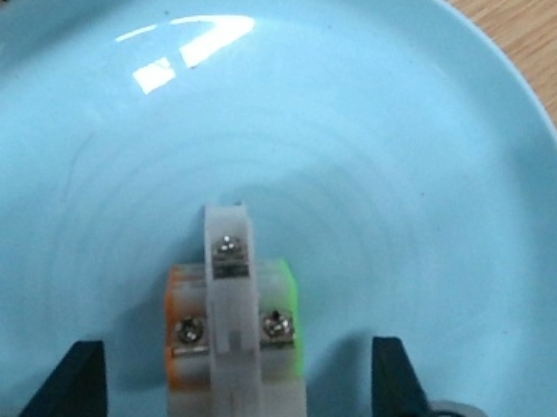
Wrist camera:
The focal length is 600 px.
1. depth from camera for the plate seen at column 10, row 178
approximately 15.1 cm
